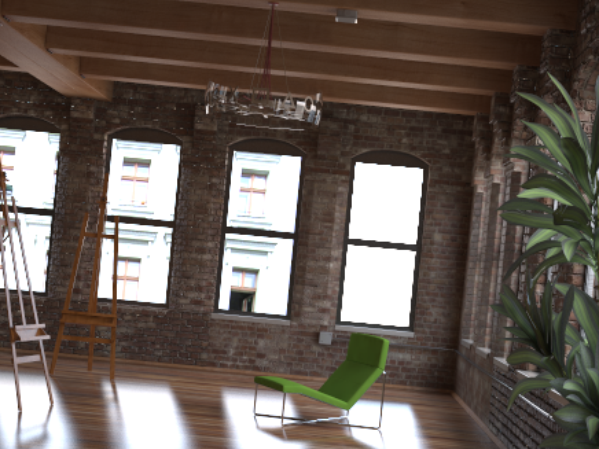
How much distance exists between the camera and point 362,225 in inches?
581

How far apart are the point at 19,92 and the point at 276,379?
6.09m

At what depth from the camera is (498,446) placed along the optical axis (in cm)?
1002

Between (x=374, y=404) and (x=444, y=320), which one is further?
(x=444, y=320)

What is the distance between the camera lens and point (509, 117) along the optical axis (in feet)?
36.8

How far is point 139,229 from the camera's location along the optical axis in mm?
14827

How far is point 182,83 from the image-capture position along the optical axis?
1280cm

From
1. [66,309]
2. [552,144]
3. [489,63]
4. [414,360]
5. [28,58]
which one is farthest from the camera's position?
[414,360]

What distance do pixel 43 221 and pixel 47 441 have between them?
6.93 m

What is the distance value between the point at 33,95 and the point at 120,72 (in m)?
2.31

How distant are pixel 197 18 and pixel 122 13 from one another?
23.4 inches

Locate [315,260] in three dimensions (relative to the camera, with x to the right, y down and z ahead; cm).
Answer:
(19, 43, 1459)

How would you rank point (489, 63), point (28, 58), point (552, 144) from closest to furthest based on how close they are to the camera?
point (552, 144) → point (489, 63) → point (28, 58)

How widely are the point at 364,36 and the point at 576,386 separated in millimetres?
6470

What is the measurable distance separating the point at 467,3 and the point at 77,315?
6.03 metres

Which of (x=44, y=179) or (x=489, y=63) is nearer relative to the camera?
(x=489, y=63)

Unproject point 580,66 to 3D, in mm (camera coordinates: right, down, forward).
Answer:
(1841, -1034, 7951)

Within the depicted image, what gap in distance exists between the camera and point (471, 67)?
11.2 m

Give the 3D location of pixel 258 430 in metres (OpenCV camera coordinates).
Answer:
(-0.32, 1.65, 9.72)

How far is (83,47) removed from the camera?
11.4 metres

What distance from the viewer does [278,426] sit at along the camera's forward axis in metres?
10.1

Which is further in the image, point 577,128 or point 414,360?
point 414,360

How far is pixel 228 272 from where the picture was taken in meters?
14.8
